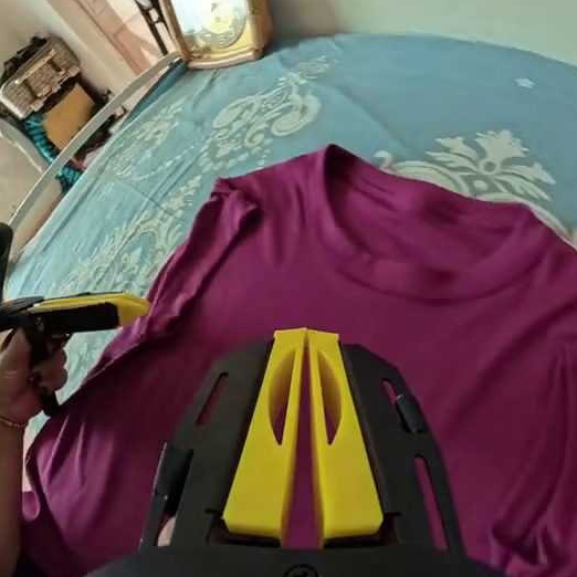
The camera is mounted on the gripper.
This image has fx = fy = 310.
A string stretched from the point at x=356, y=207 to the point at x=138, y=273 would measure 41.5 cm.
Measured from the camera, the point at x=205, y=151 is 69.5 cm away.
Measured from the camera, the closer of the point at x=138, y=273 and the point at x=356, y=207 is the point at x=356, y=207.
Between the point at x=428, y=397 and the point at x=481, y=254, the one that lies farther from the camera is the point at x=481, y=254.
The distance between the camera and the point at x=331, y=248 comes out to 39.4 cm.
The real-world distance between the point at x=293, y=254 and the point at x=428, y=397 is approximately 24.7 cm.
